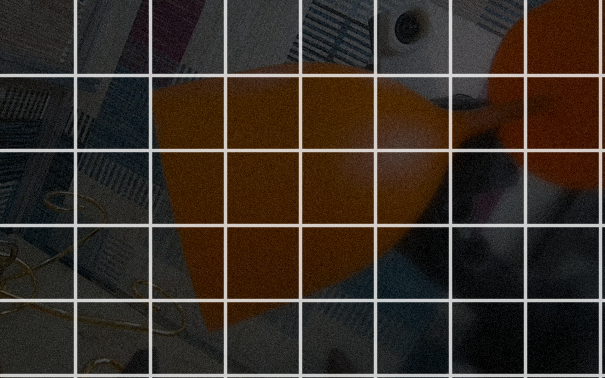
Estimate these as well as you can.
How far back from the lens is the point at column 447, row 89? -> 73.9 centimeters
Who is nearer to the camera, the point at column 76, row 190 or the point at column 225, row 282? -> The point at column 225, row 282
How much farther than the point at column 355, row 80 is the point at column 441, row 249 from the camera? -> 24.8 centimeters
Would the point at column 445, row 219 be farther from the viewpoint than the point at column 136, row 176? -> No
